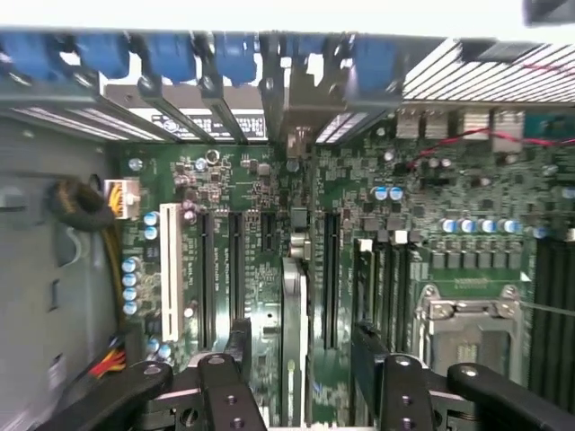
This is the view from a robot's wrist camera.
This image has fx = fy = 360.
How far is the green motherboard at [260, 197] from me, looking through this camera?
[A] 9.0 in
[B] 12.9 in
[A]
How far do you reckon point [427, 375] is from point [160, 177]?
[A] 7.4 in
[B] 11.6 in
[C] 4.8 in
[A]
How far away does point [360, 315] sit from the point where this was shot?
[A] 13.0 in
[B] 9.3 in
[B]
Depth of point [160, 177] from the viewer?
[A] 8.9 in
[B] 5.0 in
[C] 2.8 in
[A]
